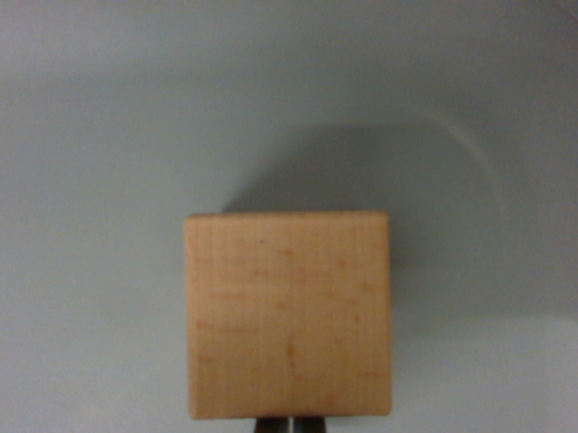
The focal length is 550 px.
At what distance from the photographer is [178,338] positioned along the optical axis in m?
0.159

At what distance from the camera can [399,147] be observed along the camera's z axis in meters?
0.156

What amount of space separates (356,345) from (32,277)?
9.7 cm

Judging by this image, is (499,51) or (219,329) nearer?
(219,329)

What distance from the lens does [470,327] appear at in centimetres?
15.8

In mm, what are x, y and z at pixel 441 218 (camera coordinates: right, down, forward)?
(42, -1, 157)

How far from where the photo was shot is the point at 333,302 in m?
0.119

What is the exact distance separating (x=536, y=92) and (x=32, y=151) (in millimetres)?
142

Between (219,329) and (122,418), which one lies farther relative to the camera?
(122,418)

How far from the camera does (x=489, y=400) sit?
0.523 ft

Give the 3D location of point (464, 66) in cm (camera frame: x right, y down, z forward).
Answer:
(4.8, -4.4, 15.5)

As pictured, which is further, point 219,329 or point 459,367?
point 459,367

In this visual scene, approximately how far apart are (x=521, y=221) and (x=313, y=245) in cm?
7.1

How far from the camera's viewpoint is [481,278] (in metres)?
0.157

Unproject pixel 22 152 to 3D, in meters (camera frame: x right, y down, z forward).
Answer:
(-0.076, -0.020, 0.157)

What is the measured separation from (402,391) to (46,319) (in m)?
0.104

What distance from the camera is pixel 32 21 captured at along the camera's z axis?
156mm

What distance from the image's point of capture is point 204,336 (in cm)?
11.9

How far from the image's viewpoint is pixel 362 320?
0.119 metres

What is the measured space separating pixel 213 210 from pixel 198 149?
0.70 inches
